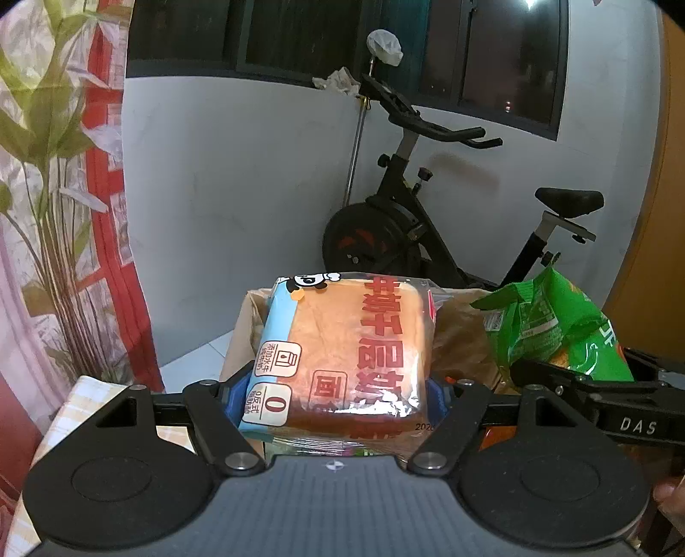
the bread packet @ (x=343, y=360) real width (inches) ... 2.7
nearer the camera, the black exercise bike @ (x=379, y=235) or the bread packet @ (x=343, y=360) ... bread packet
